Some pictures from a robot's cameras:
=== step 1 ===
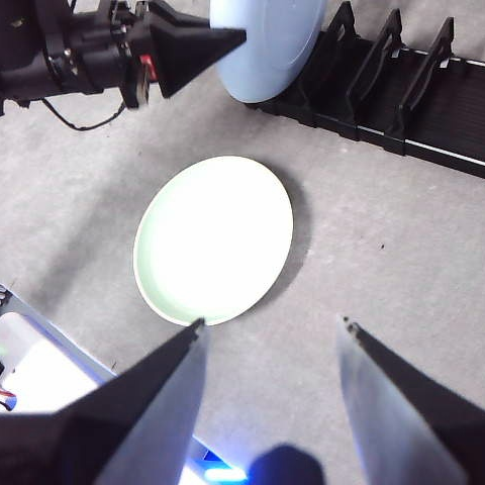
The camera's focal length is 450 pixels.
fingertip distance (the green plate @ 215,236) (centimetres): 40.6
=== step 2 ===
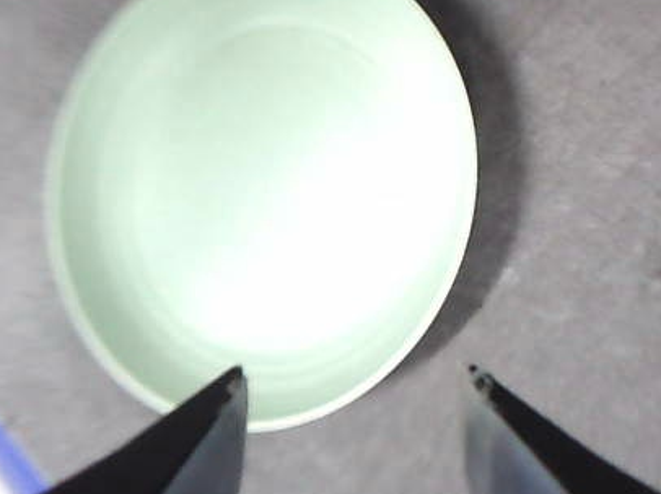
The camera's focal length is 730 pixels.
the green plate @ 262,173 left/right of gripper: left
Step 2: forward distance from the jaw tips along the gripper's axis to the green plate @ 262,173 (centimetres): 19.7
